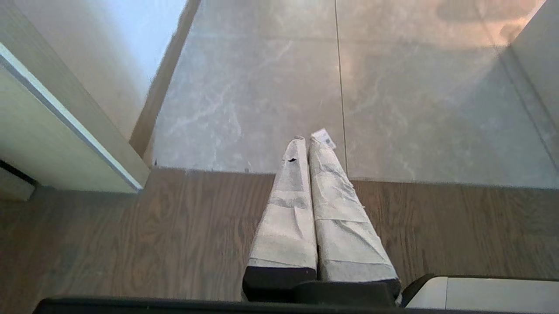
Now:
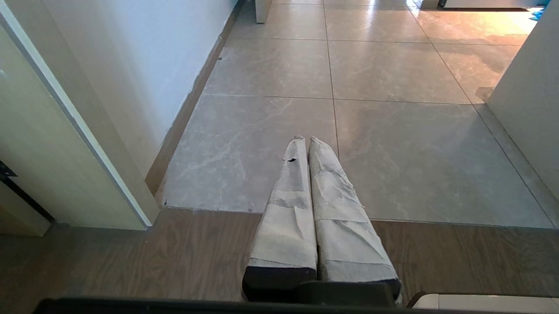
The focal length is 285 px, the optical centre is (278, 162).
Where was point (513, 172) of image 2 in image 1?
[530, 127]
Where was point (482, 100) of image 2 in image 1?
[506, 41]
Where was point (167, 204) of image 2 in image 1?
[157, 164]
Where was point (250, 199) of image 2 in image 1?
[246, 158]
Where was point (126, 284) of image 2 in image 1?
[121, 249]
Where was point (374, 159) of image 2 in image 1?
[381, 113]
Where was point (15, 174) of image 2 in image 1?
out of view
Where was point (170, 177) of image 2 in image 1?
[158, 134]
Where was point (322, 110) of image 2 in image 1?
[326, 55]
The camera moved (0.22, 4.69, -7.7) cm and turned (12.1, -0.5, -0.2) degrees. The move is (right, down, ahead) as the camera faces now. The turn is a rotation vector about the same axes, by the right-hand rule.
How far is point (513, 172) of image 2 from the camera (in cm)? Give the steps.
In image 1: (530, 127)
Lens distortion: small
With the camera's turn undone = (530, 127) rotated by (-12.1, 0.5, 0.2) degrees = (534, 188)
Shift in x = 534 - 513 = 21 px
Pixels from centre = 534 - 278 = 256 px
Depth = (focal length · move right - pixels from centre · move ahead) / shift = (285 · 0.22 - 256 · (-7.7)) / 21 = (62.7 - (-1971.2)) / 21 = 2033.9 / 21 = 96.9 cm
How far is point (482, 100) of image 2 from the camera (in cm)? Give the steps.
In image 1: (506, 41)
Lens distortion: small
With the camera's turn undone = (506, 41) rotated by (-12.1, 0.5, 0.2) degrees = (496, 107)
Shift in x = 496 - 482 = 14 px
Pixels from centre = 496 - 278 = 218 px
Depth = (focal length · move right - pixels from centre · move ahead) / shift = (285 · 0.22 - 218 · (-7.7)) / 14 = (62.7 - (-1678.6)) / 14 = 1741.3 / 14 = 124.4 cm
